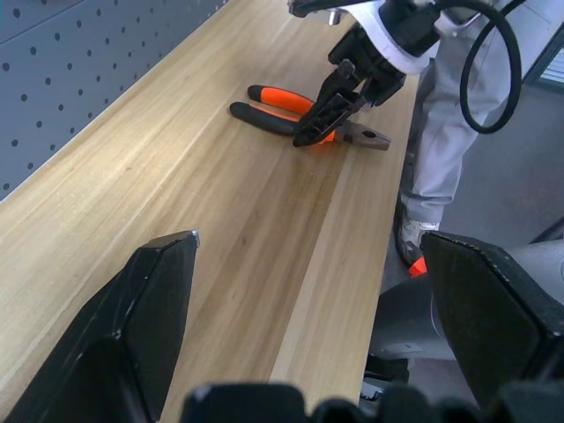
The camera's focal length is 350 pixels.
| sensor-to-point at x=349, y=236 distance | 27.5 centimetres |
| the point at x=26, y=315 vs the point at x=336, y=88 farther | the point at x=336, y=88 |
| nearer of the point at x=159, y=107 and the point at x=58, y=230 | the point at x=58, y=230 |
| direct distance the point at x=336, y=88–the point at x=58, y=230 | 23.4 centimetres |
